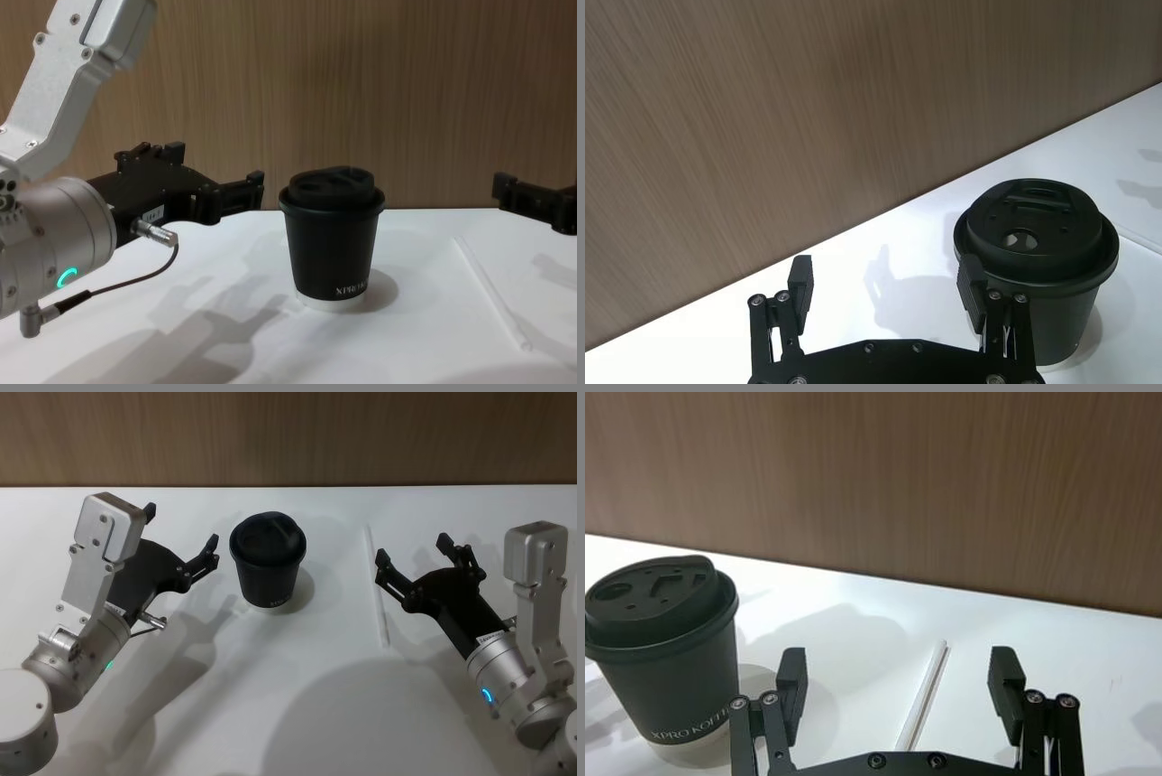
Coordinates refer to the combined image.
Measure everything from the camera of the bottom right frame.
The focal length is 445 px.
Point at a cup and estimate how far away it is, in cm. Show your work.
Pixel: (665, 644)
Edge pixels: (613, 691), (738, 599)
Apparent size = √((738 − 613)² + (691 − 599)²) = 155 px
Actual size ≈ 8.5 cm
Depth = focal length × actual size ÷ apparent size = 445 × 8.5 ÷ 155 = 24.4 cm
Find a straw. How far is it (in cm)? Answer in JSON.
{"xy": [921, 696], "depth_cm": 32.1}
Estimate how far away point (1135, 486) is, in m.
0.348
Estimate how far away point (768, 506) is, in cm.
47.4
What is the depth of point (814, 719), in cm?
30.4
